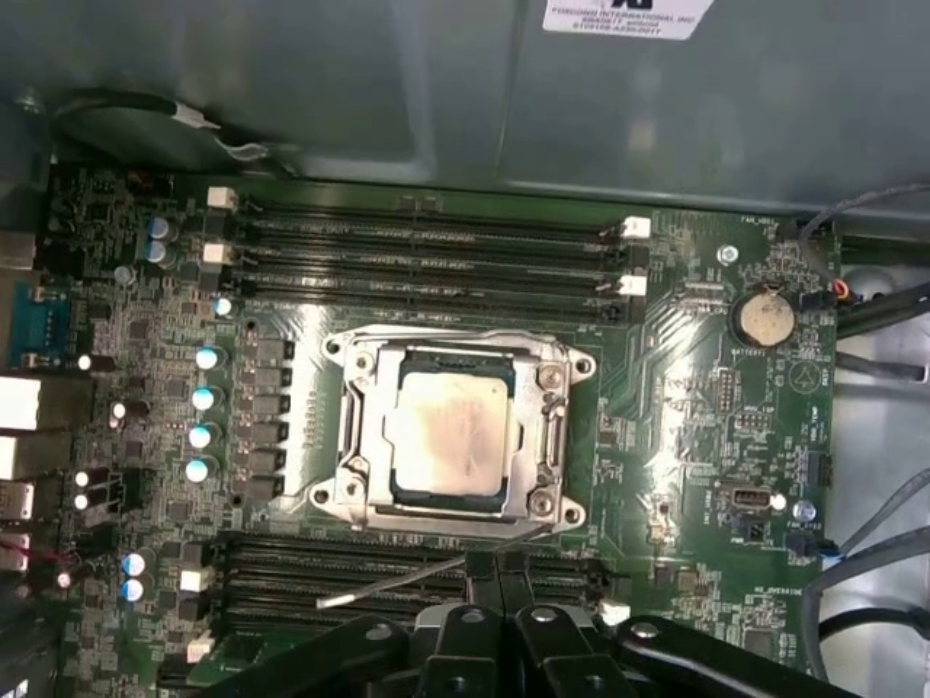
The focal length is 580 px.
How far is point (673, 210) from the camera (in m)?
0.218
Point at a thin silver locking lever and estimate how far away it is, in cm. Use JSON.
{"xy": [394, 585], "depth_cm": 20.9}
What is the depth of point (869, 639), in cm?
22.7
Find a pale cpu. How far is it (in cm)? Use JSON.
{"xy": [455, 431], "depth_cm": 20.8}
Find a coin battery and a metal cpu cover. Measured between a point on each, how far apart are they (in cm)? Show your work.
Coin battery: pixel (762, 316), depth ≈ 21.1 cm
Metal cpu cover: pixel (366, 422), depth ≈ 21.0 cm
Offset across the image ≈ 15.0 cm
Depth offset = 21.1 − 21.0 = 0.1 cm
Distance = √(offset across the image² + depth offset²) = √(15.0² + 0.1²) = 15.0 cm
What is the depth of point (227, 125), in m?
0.186
